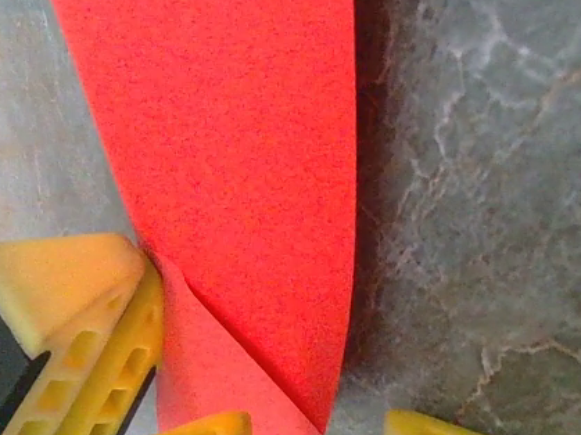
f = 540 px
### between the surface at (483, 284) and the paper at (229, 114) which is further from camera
The paper at (229, 114).

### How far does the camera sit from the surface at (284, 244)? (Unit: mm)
98 mm.

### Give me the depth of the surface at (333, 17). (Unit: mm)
74 mm.

